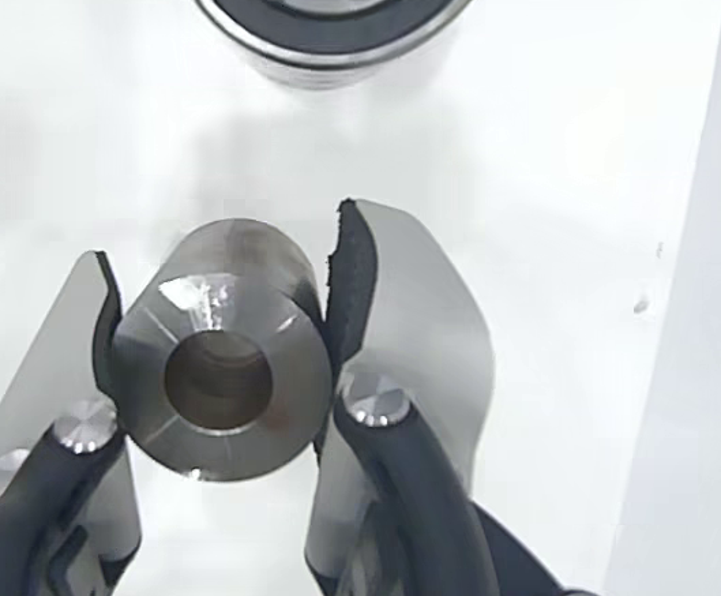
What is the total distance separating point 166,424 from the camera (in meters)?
0.104

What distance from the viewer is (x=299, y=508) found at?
7.70 inches

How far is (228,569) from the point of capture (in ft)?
0.657

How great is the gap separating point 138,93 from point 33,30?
0.032m

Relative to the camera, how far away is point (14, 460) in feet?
0.263

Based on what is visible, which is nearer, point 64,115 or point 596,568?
point 64,115

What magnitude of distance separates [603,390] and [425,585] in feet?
0.431

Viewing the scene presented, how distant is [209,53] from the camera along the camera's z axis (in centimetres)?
15.8

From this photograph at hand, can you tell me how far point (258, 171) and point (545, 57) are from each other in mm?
77

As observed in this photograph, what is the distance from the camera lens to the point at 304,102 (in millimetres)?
163

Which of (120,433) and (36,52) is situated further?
(36,52)

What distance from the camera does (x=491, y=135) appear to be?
16.8 centimetres

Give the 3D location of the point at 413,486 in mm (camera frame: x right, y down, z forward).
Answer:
(6, 22, 81)

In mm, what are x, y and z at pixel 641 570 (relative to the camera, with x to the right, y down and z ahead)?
(366, 362, 935)

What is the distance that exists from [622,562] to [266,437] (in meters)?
0.957

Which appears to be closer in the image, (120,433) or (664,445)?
(120,433)

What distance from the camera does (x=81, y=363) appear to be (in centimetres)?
9.4

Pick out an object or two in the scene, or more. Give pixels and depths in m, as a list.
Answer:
- short steel sleeve [226, 375]: 0.105 m
